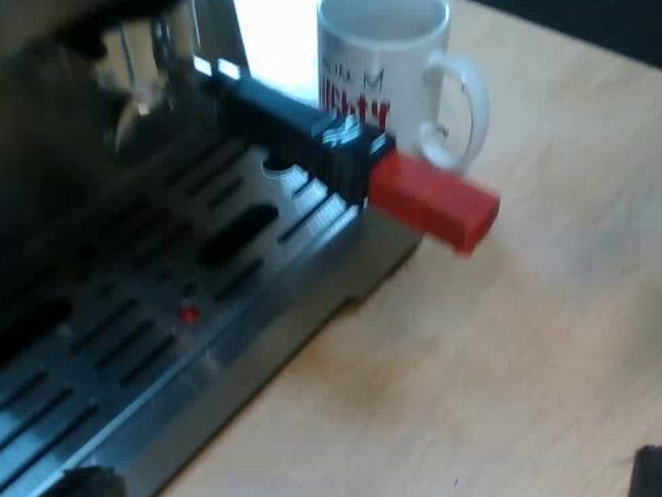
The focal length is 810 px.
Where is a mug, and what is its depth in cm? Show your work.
Position in the image: (386, 74)
Opposite edges: (318, 81), (484, 81)
Span in the image = 484 - 318 = 166 px
Physical span: about 10.4 cm
Distance = focal length * physical span / span in the image = 810 * 10.4 / 166 = 50.7 cm
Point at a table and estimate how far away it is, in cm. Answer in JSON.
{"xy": [520, 383], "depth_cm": 43.3}
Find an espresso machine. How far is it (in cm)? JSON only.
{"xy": [10, 168], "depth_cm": 37.9}
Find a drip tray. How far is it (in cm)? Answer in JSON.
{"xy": [77, 383], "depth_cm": 35.8}
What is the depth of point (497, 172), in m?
0.54
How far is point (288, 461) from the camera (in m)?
0.40
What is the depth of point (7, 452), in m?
0.34
